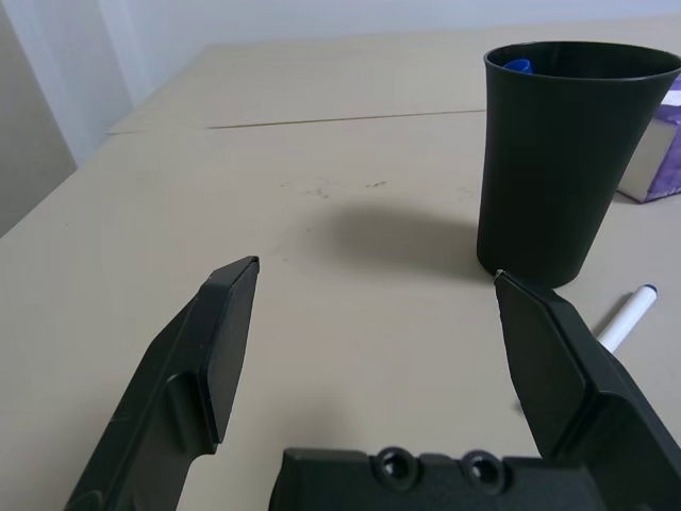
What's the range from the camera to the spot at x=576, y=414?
Approximately 8.3 cm.
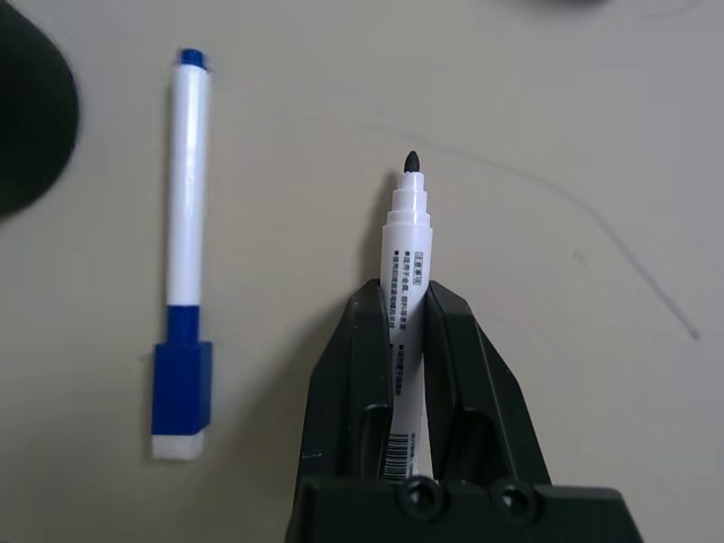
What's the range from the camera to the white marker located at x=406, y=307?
Approximately 11.3 cm.
